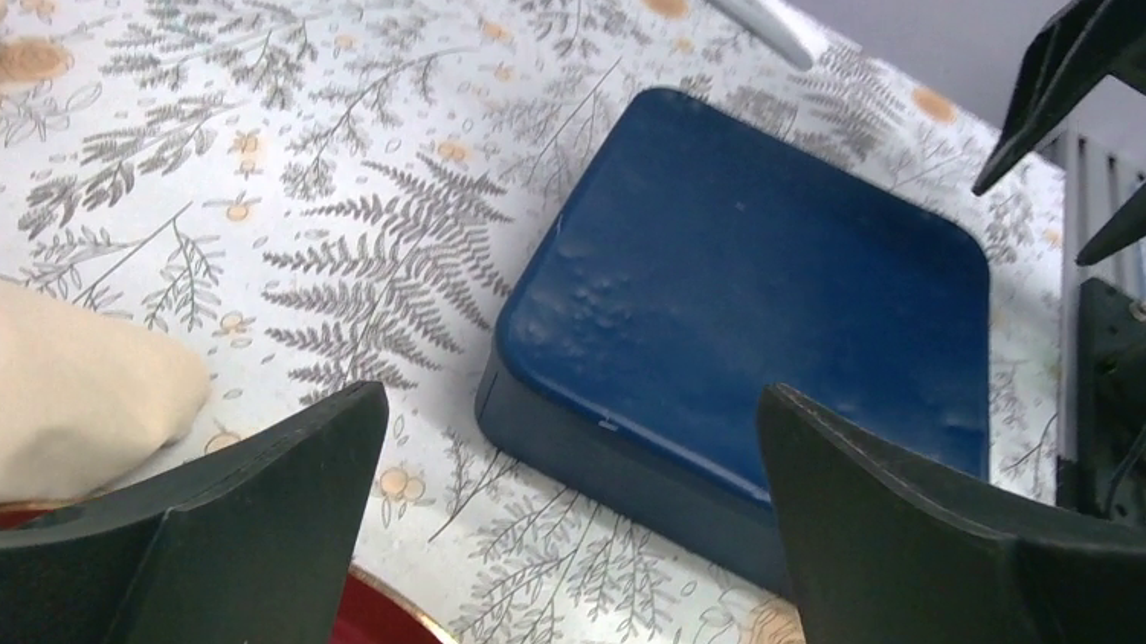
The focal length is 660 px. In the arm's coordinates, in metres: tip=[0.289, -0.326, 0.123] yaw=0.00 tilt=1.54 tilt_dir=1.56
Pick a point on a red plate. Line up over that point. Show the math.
Red plate: at (386, 640)
Where the gripper would land: (482, 550)
Error right in the picture ≈ -0.028 m
Error up in the picture ≈ -0.034 m
Picture right, in the arm's axes = (cos(yaw), sin(yaw)) = (cos(0.00), sin(0.00)) = (1.000, 0.000)
Picture up, in the arm's axes = (-sin(yaw), cos(yaw)) = (0.000, 1.000)
Move = error right × picture right + error up × picture up = -0.028 × (1.000, 0.000) + (-0.034) × (0.000, 1.000) = (-0.028, -0.034) m
Target = tip + move = (0.289, -0.326) + (-0.028, -0.034) = (0.261, -0.360) m
Distance to move = √((-0.028)² + (-0.034)²) = 0.044 m
Lined up to begin with (within 0.02 m)? 0.044 ≥ 0.02, so no
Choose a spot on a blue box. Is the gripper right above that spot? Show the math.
Blue box: at (733, 273)
Where the gripper would land: (482, 550)
Error right in the picture ≈ 0.081 m
Error up in the picture ≈ 0.097 m
Picture right, in the arm's axes = (cos(yaw), sin(yaw)) = (cos(0.00), sin(0.00)) = (1.000, 0.000)
Picture up, in the arm's axes = (-sin(yaw), cos(yaw)) = (0.000, 1.000)
Move = error right × picture right + error up × picture up = 0.081 × (1.000, 0.000) + 0.097 × (0.000, 1.000) = (0.081, 0.097) m
Target = tip + move = (0.289, -0.326) + (0.081, 0.097) = (0.370, -0.229) m
Distance to move = √(0.081² + 0.097²) = 0.126 m
Lined up (within 0.02 m)? 0.126 ≥ 0.02, so no
